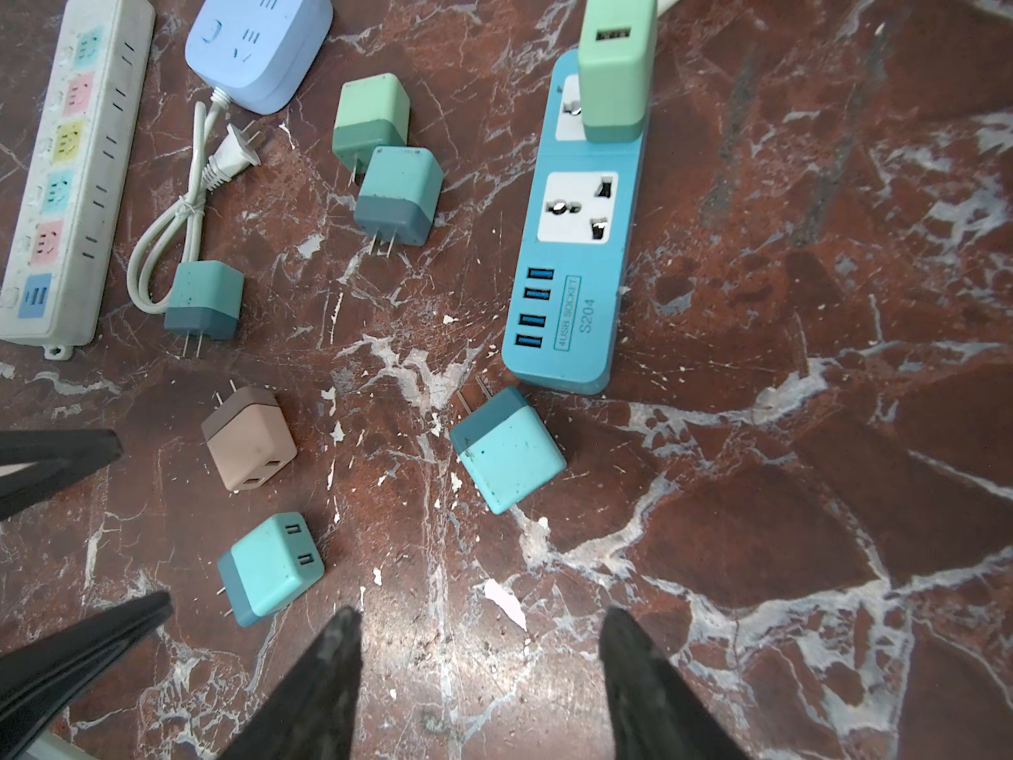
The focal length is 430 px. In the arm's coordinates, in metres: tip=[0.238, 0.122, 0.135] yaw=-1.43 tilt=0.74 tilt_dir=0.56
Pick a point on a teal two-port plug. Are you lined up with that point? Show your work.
Teal two-port plug: pixel (270, 565)
Where the gripper would land, going straight down: (560, 541)
Error right in the image ≈ -0.154 m
Error up in the image ≈ -0.015 m
Image right, in the arm's axes = (cos(yaw), sin(yaw)) = (cos(-1.43), sin(-1.43)) = (0.140, -0.990)
Image up, in the arm's axes = (-sin(yaw), cos(yaw)) = (0.990, 0.140)
Move = error right · image right + error up · image up = -0.154 · (0.140, -0.990) + (-0.015) · (0.990, 0.140) = (-0.036, 0.150) m
Target = tip + move = (0.238, 0.122) + (-0.036, 0.150) = (0.202, 0.272) m
Distance to move = √((-0.036)² + 0.150²) = 0.154 m
Lined up (within 0.02 m)? 0.154 ≥ 0.02, so no
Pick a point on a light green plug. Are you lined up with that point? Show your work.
Light green plug: pixel (615, 56)
Where the gripper would land, going straight down: (560, 541)
Error right in the image ≈ 0.040 m
Error up in the image ≈ 0.175 m
Image right, in the arm's axes = (cos(yaw), sin(yaw)) = (cos(-1.43), sin(-1.43)) = (0.140, -0.990)
Image up, in the arm's axes = (-sin(yaw), cos(yaw)) = (0.990, 0.140)
Move = error right · image right + error up · image up = 0.040 · (0.140, -0.990) + 0.175 · (0.990, 0.140) = (0.179, -0.015) m
Target = tip + move = (0.238, 0.122) + (0.179, -0.015) = (0.417, 0.107) m
Distance to move = √(0.179² + (-0.015)²) = 0.180 m
Lined up (within 0.02 m)? 0.180 ≥ 0.02, so no
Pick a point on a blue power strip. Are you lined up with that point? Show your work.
Blue power strip: pixel (561, 334)
Where the gripper would land, going straight down: (560, 541)
Error right in the image ≈ 0.009 m
Error up in the image ≈ 0.090 m
Image right, in the arm's axes = (cos(yaw), sin(yaw)) = (cos(-1.43), sin(-1.43)) = (0.140, -0.990)
Image up, in the arm's axes = (-sin(yaw), cos(yaw)) = (0.990, 0.140)
Move = error right · image right + error up · image up = 0.009 · (0.140, -0.990) + 0.090 · (0.990, 0.140) = (0.090, 0.004) m
Target = tip + move = (0.238, 0.122) + (0.090, 0.004) = (0.328, 0.126) m
Distance to move = √(0.090² + 0.004²) = 0.090 m
Lined up (within 0.02 m)? 0.090 ≥ 0.02, so no
